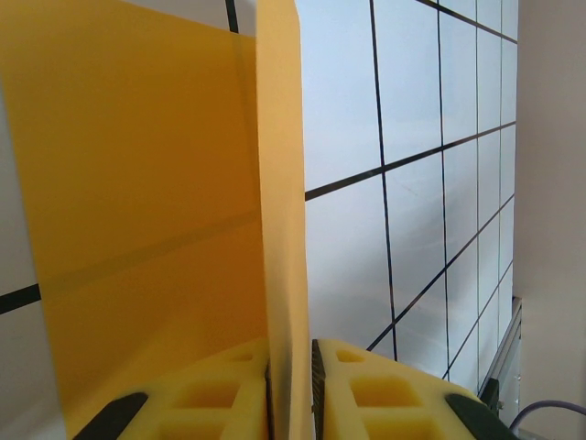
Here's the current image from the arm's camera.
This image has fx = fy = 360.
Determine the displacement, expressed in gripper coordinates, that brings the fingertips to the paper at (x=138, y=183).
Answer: Left: 4.4 cm / up: 3.7 cm / forward: 2.6 cm
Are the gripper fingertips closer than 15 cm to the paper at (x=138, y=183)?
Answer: Yes
